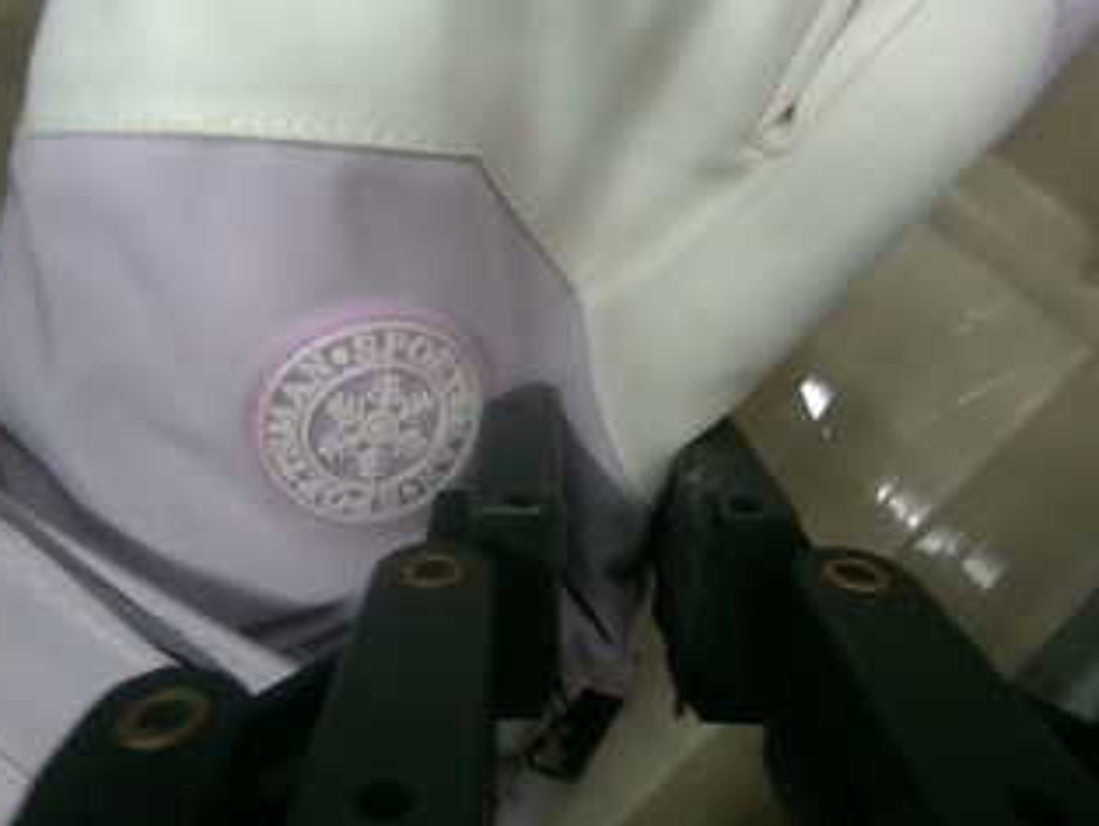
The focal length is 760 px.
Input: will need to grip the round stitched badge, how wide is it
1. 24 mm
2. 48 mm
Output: 1
